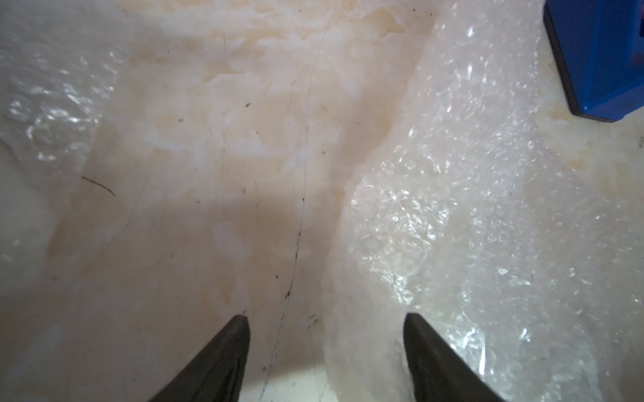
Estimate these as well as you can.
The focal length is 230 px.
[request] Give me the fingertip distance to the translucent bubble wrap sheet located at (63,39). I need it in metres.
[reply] Distance is 0.207 m.
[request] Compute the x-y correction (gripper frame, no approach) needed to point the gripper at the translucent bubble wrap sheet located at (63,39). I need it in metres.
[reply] You'd move 0.151 m left and 0.106 m up.
